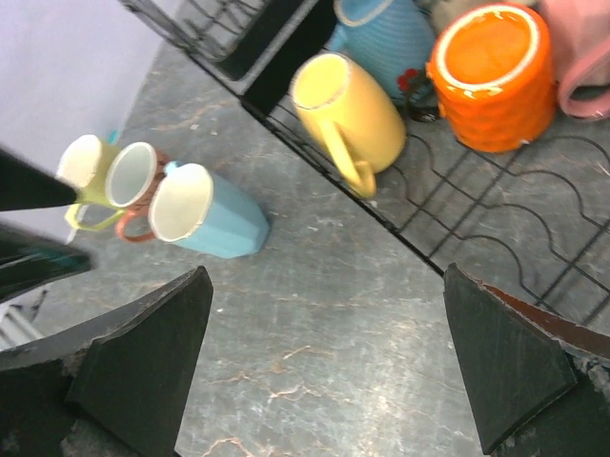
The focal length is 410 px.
[request] For someone behind the camera facing the same way, is the pale blue cup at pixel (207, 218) on their right-hand side?
Options: no | yes
[reply] no
[request] Suppose the picture is rotated 360 degrees. Which side of the gripper would the pale blue cup then be on, right or left?
Options: left | right
[reply] left
[request] If the robot was trying to centre the rack at pixel (553, 214), did its aim overshoot to the right?
Options: no | yes
[reply] no
